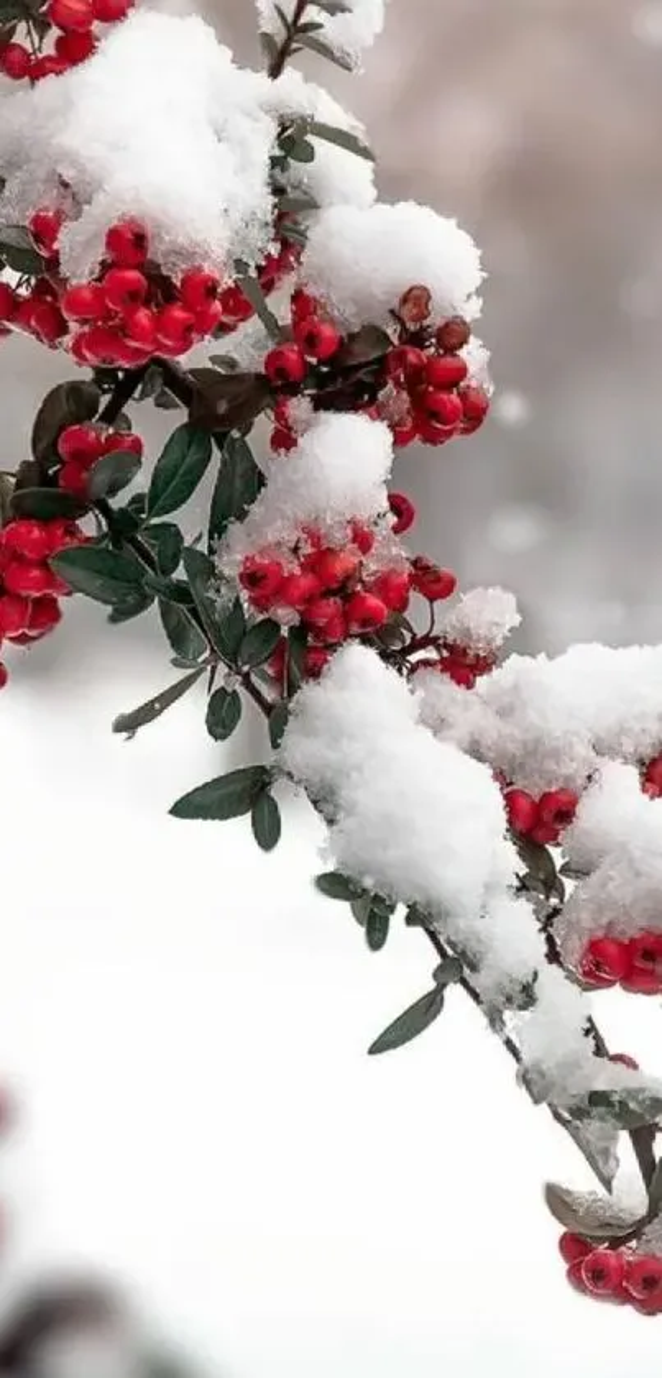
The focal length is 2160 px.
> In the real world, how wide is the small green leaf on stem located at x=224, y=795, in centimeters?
0.7 centimeters.
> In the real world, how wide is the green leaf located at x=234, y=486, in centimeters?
0.7 centimeters.
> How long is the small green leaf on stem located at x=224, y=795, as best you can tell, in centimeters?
1.7 centimeters.
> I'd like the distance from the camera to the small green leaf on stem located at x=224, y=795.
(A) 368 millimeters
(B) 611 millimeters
A
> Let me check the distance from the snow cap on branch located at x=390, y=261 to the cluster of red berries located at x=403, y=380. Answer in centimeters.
2.1 centimeters.
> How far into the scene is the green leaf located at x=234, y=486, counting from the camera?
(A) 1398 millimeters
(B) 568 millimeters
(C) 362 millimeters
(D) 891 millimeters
C
